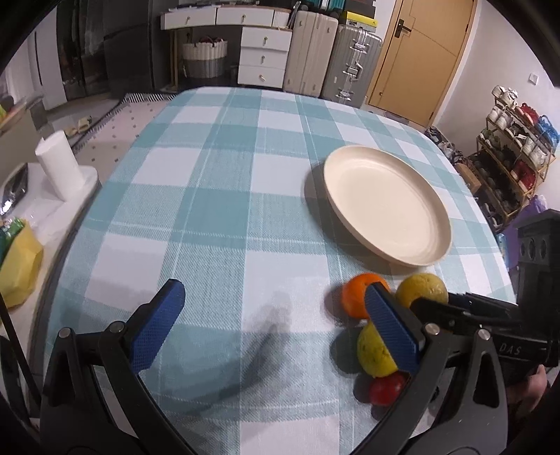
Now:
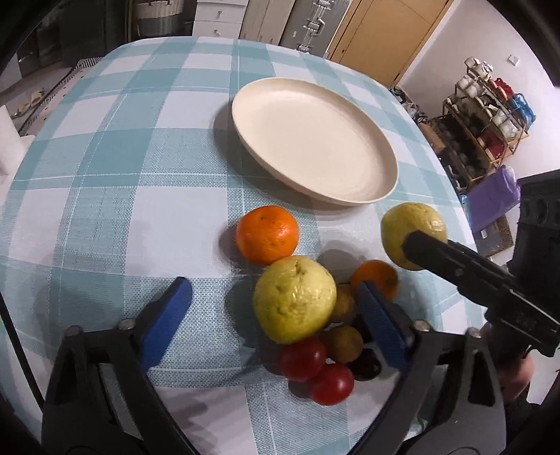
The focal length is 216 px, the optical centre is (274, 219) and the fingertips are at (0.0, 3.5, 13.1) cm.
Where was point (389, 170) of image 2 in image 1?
[444, 230]
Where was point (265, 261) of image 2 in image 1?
[365, 317]
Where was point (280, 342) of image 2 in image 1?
[376, 376]
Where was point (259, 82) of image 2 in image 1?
[339, 152]
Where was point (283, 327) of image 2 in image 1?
[385, 364]
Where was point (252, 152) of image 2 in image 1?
[345, 222]
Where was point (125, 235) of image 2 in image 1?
[239, 295]
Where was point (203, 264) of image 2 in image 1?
[313, 320]
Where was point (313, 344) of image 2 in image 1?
[397, 376]
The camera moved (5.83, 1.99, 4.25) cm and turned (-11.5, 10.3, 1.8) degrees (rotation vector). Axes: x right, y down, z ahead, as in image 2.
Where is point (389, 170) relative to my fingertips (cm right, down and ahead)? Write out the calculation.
Match in image 1: (444, 230)
Lens distortion: too large to triangulate
Estimated depth ≈ 25.2 cm
Right of the camera ≈ 15.2 cm
Down from the camera ≈ -6.6 cm
Offset = (right, down, depth) - fingertips = (15.2, -6.6, 25.2) - (0.0, 3.5, 13.1) = (15.2, -10.1, 12.1) cm
Between the fingers? no
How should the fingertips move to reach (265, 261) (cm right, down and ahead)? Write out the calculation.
Match in image 1: (365, 317)
Lens distortion: too large to triangulate
Estimated depth ≈ 14.8 cm
Right of the camera = (x - centre x) × depth / focal length = (265 - 274) × 14.8 / 216 = -0.6 cm
Down from the camera = (y - centre y) × depth / focal length = (261 - 219) × 14.8 / 216 = 2.9 cm
Offset = (right, down, depth) - fingertips = (-0.6, 2.9, 14.8) - (0.0, 3.5, 13.1) = (-0.6, -0.6, 1.7) cm
Between the fingers? no
